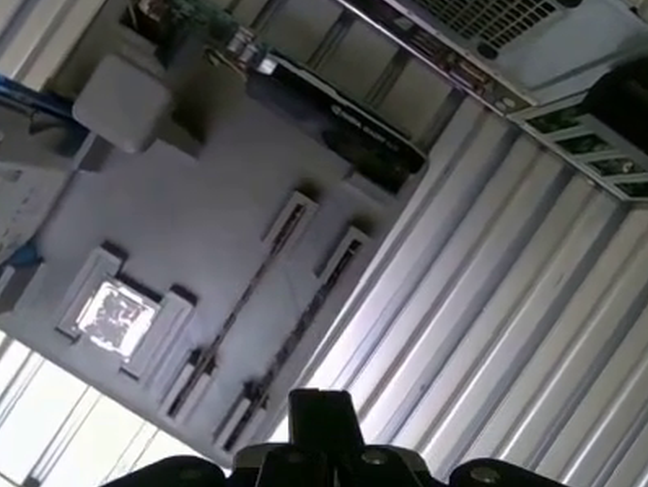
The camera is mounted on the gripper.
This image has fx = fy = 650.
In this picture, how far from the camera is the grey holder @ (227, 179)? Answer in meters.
approximately 0.362 metres
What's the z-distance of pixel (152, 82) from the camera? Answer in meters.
approximately 0.224 metres
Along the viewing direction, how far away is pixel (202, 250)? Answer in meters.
approximately 0.364 metres
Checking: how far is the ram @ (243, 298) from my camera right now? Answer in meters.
approximately 0.366 metres
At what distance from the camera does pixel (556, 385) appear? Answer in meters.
approximately 0.394 metres
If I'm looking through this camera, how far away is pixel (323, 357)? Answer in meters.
approximately 0.382 metres
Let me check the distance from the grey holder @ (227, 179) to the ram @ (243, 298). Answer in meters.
approximately 0.068 metres
